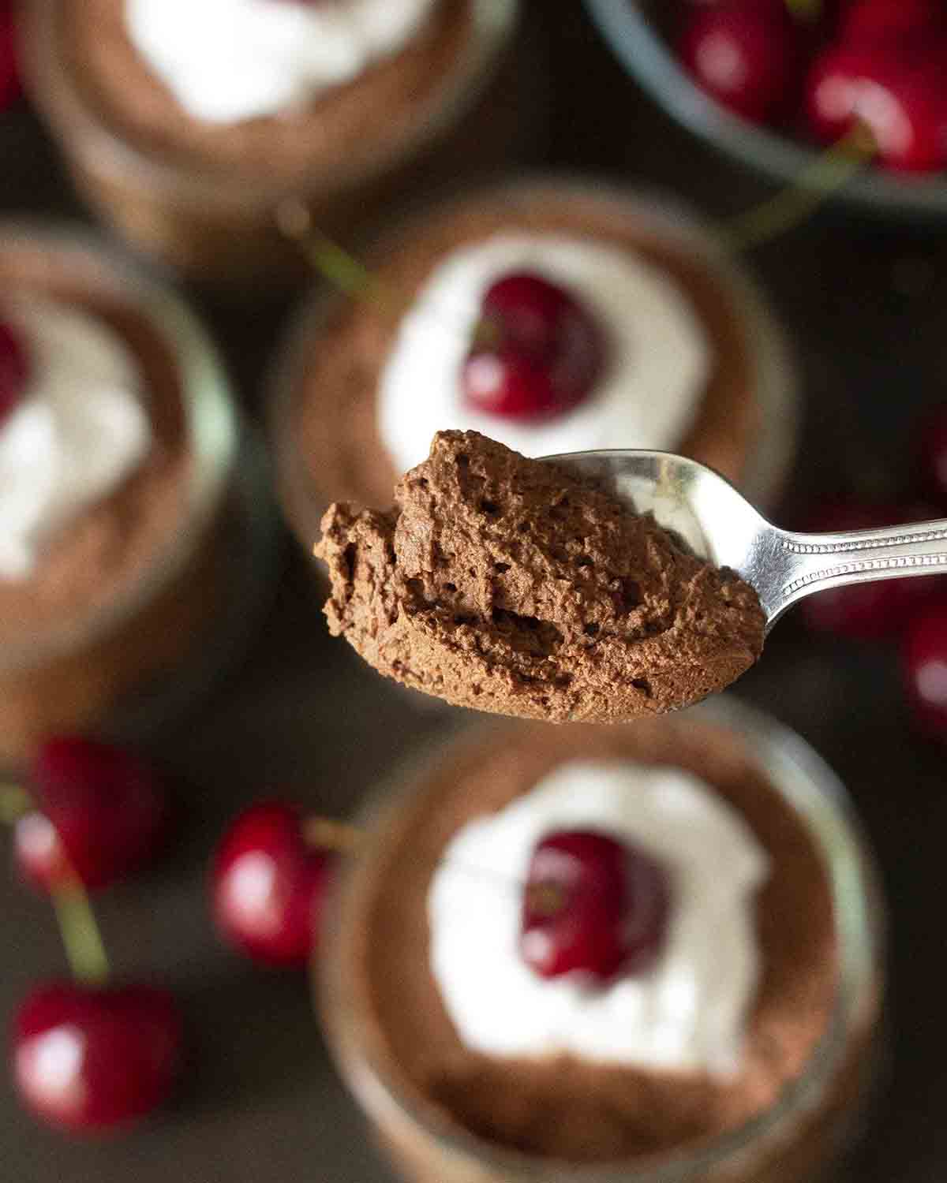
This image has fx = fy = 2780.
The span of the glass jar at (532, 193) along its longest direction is seven centimetres.
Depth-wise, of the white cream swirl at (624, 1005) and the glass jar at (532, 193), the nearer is the white cream swirl.
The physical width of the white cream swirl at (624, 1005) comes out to four centimetres.
